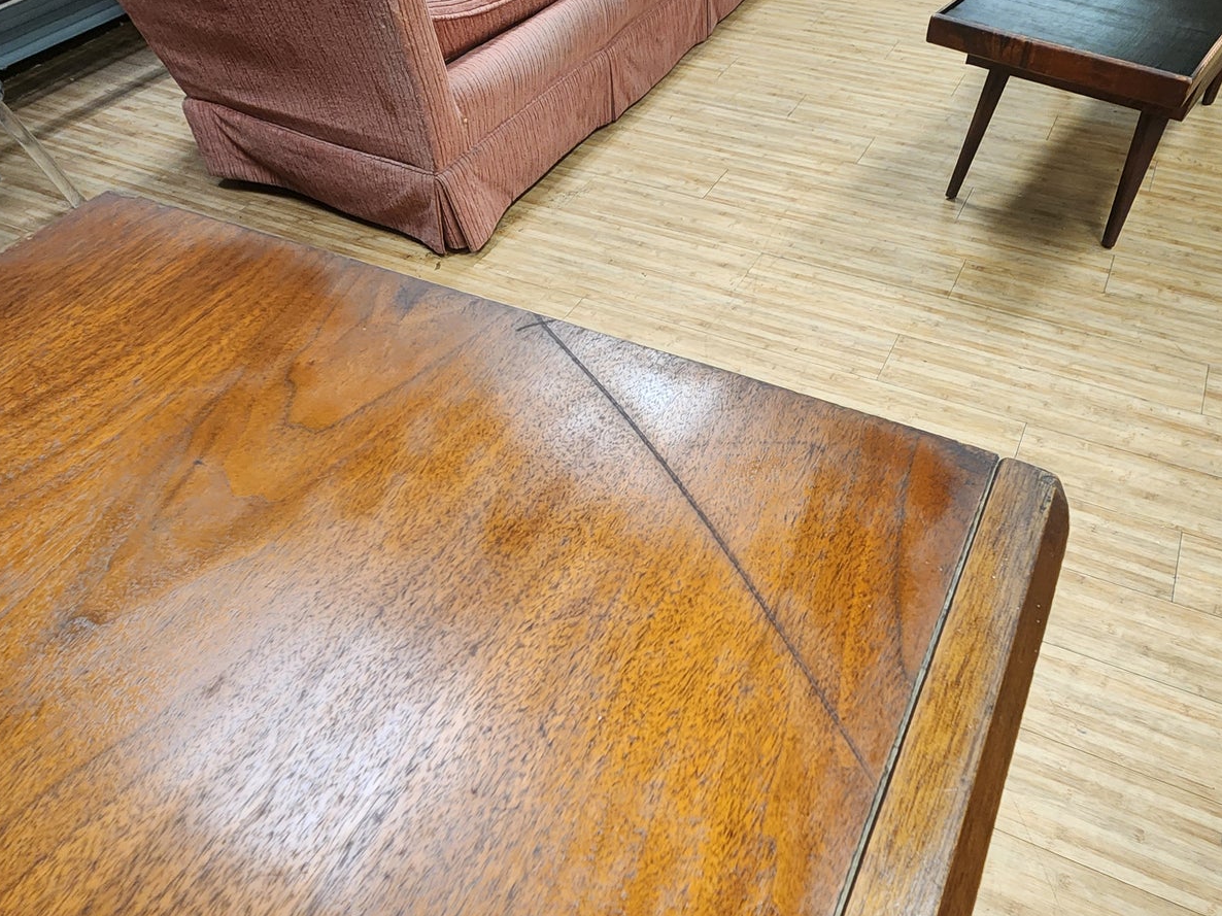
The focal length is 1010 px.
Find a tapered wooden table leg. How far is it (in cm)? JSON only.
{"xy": [1134, 172], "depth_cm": 187.3}
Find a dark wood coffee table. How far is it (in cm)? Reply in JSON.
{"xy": [1099, 43], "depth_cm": 180.2}
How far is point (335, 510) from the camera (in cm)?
81.5
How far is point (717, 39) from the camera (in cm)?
270.5
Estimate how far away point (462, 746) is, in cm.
71.6
